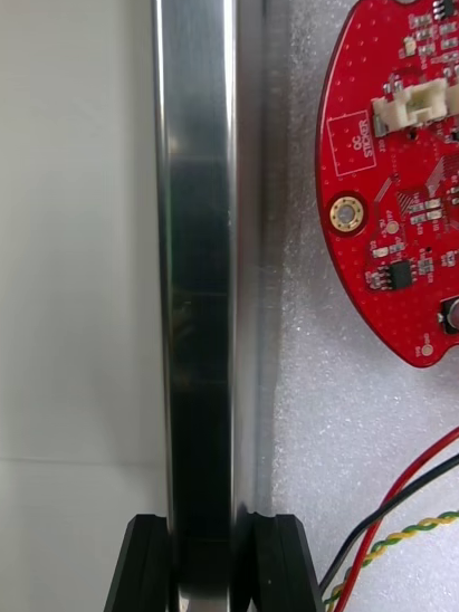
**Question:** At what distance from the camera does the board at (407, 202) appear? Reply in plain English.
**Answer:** 76 millimetres, roughly.

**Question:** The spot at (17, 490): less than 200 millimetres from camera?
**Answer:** yep

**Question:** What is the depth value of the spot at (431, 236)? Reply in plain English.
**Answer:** Close to 78 millimetres.

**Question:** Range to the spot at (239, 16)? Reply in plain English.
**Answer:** Maybe 65 millimetres.

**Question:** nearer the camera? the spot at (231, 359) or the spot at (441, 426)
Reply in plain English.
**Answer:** That's the spot at (231, 359).

